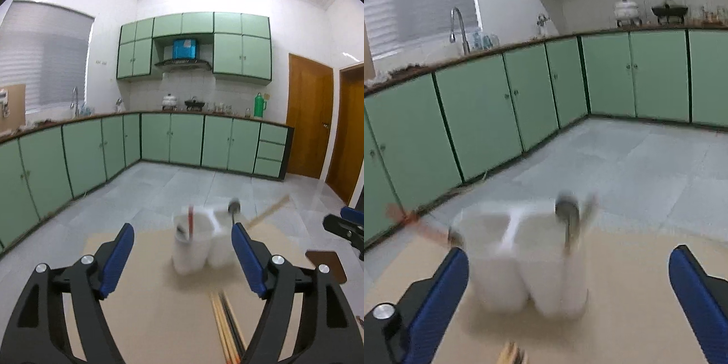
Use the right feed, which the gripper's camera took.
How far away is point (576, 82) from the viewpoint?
2.415 meters

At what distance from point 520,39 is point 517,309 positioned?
2.630 m

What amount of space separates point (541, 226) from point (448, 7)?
2.251 m

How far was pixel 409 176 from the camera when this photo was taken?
151.9 cm

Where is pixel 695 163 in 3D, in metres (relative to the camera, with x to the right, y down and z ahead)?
(0.877, -0.108, 1.607)

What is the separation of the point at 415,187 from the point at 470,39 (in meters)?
1.310

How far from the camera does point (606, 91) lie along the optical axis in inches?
95.16

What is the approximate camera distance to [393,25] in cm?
167.6

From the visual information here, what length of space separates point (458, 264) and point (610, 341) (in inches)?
10.20

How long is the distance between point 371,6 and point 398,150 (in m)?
1.087

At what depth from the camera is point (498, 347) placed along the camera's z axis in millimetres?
317

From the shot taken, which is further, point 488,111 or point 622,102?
point 622,102

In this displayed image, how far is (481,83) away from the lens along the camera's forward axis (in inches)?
67.46

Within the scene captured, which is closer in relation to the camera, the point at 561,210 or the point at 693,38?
the point at 561,210

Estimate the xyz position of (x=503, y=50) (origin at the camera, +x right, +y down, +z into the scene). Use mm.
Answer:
(-284, -836, 1772)

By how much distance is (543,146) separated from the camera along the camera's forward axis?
2.238 meters

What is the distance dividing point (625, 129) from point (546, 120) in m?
0.615

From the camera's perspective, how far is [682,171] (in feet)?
5.062

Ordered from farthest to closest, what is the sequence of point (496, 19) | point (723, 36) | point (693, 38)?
1. point (496, 19)
2. point (693, 38)
3. point (723, 36)

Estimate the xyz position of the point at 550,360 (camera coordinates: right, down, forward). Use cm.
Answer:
(0.1, 19.9, 29.3)

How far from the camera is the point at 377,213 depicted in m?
1.410

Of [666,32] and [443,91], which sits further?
[666,32]

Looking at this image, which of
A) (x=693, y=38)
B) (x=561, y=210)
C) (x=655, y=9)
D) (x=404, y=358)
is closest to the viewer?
(x=404, y=358)
